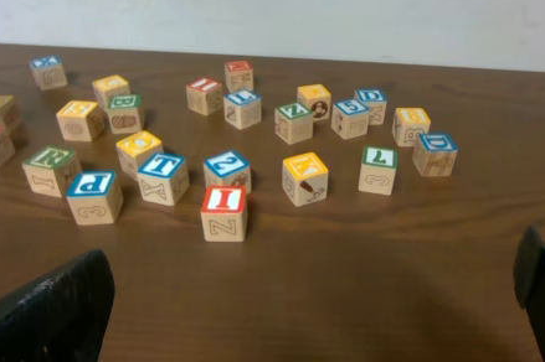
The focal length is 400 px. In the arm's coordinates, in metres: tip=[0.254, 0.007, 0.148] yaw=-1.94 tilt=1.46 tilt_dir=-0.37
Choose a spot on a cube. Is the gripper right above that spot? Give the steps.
Cube: pixel (306, 174)
Where the gripper would land: below the picture
Offset right in the picture ≈ -0.001 m
Offset up in the picture ≈ 0.203 m
Picture right, in the arm's axes = (cos(yaw), sin(yaw)) = (cos(-1.94), sin(-1.94)) = (-0.361, -0.933)
Picture up, in the arm's axes = (-sin(yaw), cos(yaw)) = (0.933, -0.361)
Move = offset right * picture right + offset up * picture up = -0.001 * (-0.361, -0.933) + 0.203 * (0.933, -0.361) = (0.190, -0.072) m
Target = tip + move = (0.254, 0.007) + (0.190, -0.072) = (0.444, -0.065) m
Length of the move = sqrt(0.190^2 + (-0.072)^2) = 0.203 m
Lined up (within 0.02 m)? 0.203 >= 0.02, so no
